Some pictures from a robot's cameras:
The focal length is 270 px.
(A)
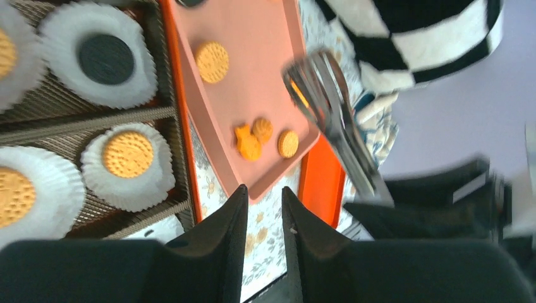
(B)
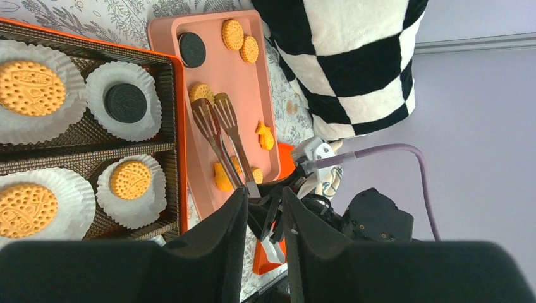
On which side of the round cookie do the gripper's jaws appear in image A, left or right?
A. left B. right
B.
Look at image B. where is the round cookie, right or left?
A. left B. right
A.
